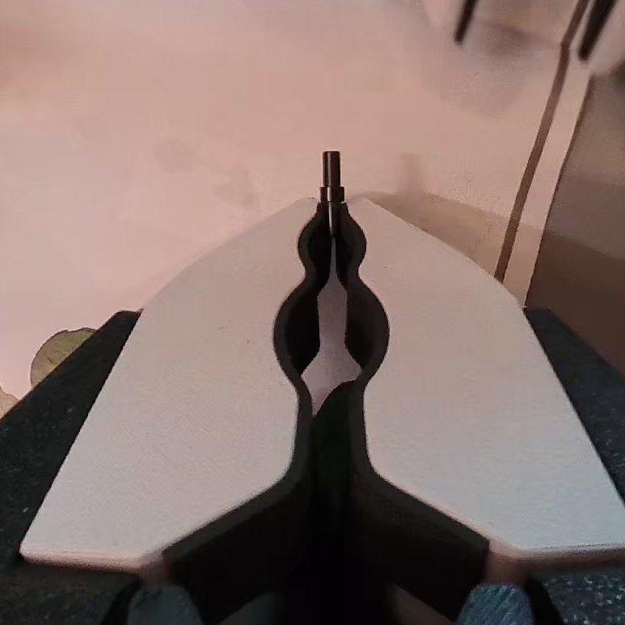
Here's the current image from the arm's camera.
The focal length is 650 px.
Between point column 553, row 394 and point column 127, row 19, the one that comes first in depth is point column 553, row 394.
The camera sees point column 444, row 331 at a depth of 92 mm.
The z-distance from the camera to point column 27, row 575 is 67 mm.
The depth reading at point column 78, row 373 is 88 mm.
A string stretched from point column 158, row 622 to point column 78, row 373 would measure 37 mm.
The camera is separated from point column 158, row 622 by 62 mm.
